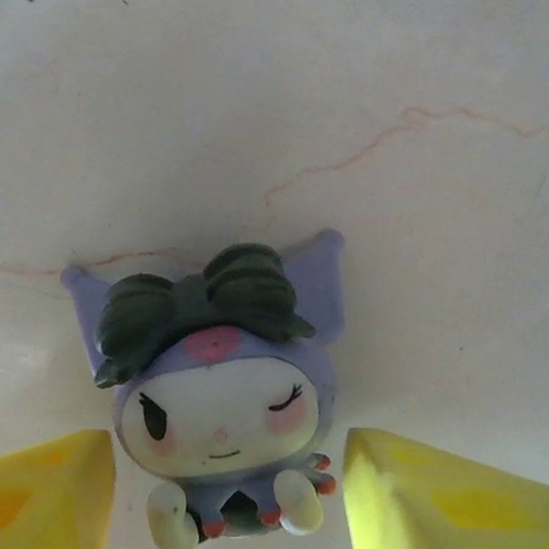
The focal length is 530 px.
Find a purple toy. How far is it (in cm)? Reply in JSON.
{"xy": [214, 357], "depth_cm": 7.3}
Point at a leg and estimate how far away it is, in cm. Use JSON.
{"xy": [172, 528], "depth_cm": 7.5}
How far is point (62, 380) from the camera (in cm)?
10.5
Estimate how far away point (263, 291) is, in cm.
7.6
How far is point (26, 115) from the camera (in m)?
0.090
